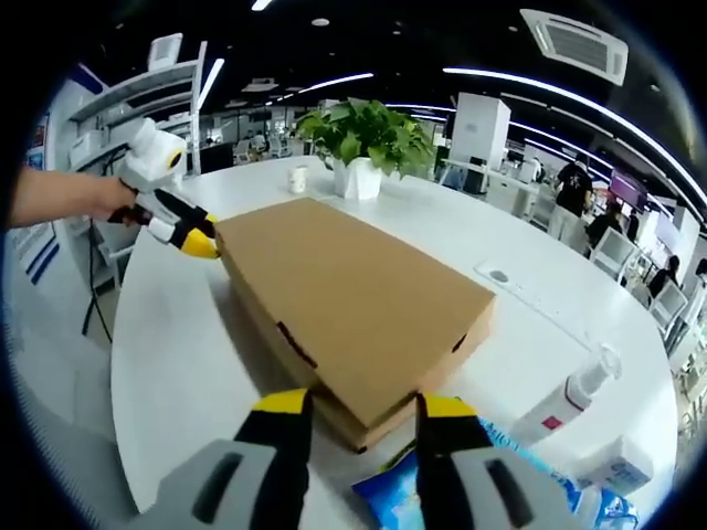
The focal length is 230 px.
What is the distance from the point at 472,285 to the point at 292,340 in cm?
12.7

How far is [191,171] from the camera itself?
1496mm

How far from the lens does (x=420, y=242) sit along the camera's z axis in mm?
450

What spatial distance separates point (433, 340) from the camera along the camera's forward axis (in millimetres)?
118

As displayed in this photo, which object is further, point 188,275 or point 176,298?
point 188,275

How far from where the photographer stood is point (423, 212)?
23.74 inches

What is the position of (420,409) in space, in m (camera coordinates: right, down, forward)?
(0.025, 0.055, 0.090)

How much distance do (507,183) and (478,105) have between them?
285.9 cm

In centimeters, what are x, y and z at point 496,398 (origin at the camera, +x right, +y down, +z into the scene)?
(13.7, 11.7, 19.1)

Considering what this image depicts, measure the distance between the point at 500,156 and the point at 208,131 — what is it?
23.819 feet

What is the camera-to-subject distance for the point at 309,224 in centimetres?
22.2

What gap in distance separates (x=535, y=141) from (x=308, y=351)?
672.8cm

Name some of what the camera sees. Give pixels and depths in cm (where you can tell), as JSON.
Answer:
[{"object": "white pump bottle", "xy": [574, 398]}, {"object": "small white cup", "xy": [297, 178], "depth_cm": 65.2}, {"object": "potted plant", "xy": [365, 149], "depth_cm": 51.4}, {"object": "blue packet", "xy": [399, 491]}]

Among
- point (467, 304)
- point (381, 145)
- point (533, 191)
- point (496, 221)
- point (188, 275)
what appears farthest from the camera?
point (533, 191)

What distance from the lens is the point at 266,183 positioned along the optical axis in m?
0.771

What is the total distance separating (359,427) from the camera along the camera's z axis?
0.089 metres

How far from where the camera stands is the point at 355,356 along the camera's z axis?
0.358 feet

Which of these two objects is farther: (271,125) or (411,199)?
(271,125)
